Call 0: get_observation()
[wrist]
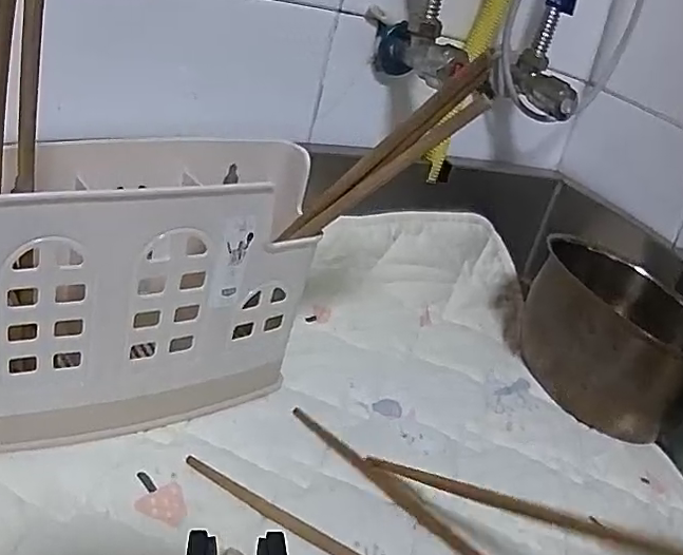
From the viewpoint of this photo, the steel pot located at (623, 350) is 43 centimetres away.
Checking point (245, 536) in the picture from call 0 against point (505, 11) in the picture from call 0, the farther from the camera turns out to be point (505, 11) in the picture from call 0.
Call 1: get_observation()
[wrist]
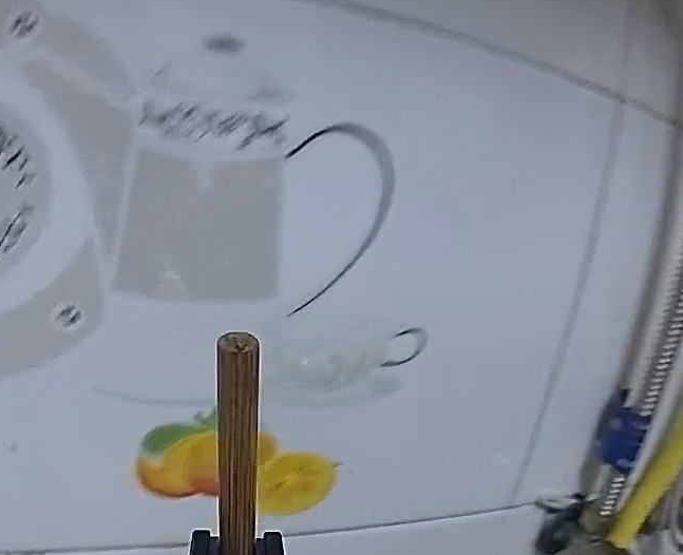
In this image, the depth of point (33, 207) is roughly 22 centimetres.
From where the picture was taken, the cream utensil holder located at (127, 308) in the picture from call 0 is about 30 centimetres away.
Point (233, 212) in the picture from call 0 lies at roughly 31 centimetres from the camera.
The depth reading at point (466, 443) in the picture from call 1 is 35 centimetres.
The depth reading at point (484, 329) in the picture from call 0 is 56 centimetres.
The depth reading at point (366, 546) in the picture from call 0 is 31 centimetres.
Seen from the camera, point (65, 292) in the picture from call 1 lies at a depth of 23 centimetres.
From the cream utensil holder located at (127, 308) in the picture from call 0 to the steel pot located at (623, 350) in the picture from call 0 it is 33 centimetres.
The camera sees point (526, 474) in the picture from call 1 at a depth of 38 centimetres.
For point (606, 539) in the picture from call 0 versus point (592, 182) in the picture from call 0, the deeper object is point (592, 182) in the picture from call 0.
